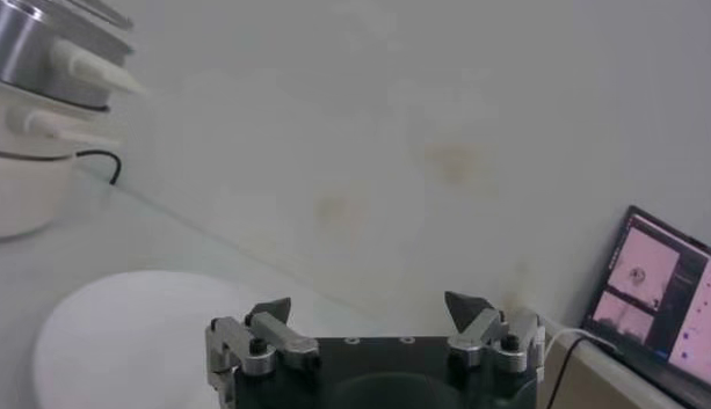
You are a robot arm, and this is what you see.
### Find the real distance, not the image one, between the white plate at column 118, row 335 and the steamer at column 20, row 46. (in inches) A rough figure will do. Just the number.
9

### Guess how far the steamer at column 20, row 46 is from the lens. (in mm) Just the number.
292

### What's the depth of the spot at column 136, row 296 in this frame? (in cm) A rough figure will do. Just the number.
35

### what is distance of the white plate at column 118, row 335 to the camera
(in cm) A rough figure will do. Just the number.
30

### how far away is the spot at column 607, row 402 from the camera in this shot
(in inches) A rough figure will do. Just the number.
17

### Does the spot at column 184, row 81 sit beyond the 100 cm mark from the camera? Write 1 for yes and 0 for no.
0

